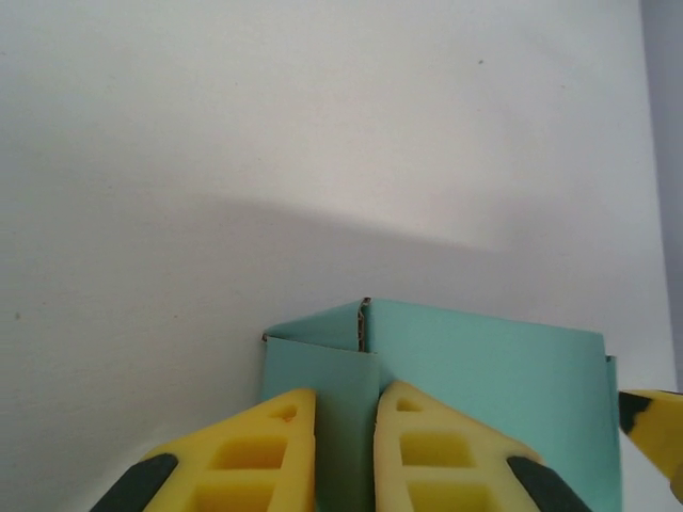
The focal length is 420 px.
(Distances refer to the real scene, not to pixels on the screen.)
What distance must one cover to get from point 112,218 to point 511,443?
0.091 m

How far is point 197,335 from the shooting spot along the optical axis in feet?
0.342

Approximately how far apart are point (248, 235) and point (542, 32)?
0.282 meters

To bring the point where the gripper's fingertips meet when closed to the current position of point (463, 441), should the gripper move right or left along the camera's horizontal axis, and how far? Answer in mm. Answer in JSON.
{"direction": "right", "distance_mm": 19}

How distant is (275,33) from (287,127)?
0.029 meters

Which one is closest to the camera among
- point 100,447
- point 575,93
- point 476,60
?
point 100,447

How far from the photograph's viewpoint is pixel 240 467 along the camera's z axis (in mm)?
71

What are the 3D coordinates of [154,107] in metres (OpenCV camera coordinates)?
(-0.044, -0.036, 0.100)

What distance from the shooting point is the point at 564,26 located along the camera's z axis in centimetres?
32.0

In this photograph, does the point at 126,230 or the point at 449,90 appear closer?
the point at 126,230

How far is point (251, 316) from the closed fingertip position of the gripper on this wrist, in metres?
0.038

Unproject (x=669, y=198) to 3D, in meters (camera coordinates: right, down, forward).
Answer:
(0.459, -0.079, 0.573)

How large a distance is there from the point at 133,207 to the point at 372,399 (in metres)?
0.068

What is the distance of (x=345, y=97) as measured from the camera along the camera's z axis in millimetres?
147

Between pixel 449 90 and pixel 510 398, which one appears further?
pixel 449 90

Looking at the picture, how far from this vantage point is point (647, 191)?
1.625ft

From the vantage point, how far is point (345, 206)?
0.143 metres

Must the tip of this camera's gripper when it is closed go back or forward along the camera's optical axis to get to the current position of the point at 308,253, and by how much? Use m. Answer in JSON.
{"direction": "forward", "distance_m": 0.038}

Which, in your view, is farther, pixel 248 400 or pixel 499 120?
pixel 499 120

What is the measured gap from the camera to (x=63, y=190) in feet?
0.283

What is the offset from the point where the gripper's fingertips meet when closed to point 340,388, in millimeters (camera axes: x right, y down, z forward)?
(-1, -9, -11)

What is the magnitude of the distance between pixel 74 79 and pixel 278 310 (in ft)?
0.243

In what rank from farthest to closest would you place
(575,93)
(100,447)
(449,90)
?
(575,93) → (449,90) → (100,447)

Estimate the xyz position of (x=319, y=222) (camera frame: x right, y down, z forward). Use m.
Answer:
(-0.006, -0.011, 0.135)

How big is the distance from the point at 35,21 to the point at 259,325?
0.085 m

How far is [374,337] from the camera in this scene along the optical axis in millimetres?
89

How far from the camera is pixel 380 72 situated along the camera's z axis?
0.161m
